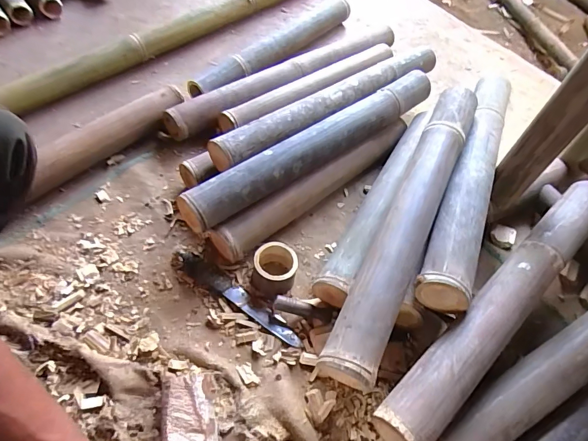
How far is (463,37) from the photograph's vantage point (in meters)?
1.254

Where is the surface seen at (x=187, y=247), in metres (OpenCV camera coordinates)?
(-0.198, 0.051, 0.726)

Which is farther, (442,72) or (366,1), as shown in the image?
(366,1)

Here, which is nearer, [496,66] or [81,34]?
[81,34]

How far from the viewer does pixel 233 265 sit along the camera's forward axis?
711 millimetres

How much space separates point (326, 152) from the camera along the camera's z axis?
765mm

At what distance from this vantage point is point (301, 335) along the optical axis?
65.2cm

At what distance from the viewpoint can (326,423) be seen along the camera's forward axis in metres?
0.586

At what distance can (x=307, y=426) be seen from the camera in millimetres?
560

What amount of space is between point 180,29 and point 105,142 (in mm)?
432

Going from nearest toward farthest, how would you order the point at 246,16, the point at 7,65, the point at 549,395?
1. the point at 549,395
2. the point at 7,65
3. the point at 246,16

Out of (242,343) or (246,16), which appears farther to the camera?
(246,16)

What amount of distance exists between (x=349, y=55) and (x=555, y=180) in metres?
0.586

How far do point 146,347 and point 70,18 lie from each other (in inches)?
38.88

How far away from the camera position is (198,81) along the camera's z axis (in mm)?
904

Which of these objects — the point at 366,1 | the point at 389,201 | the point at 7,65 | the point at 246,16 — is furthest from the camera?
the point at 366,1

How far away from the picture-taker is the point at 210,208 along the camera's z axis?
639 millimetres

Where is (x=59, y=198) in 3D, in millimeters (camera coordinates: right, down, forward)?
(-460, -44, 768)

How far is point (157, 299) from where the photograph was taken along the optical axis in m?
0.673

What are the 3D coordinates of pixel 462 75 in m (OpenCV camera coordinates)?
(0.500, -0.428, 1.156)

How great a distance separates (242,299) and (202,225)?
0.483 ft

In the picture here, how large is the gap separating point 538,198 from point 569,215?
13.5cm

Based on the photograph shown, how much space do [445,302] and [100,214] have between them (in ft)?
2.093
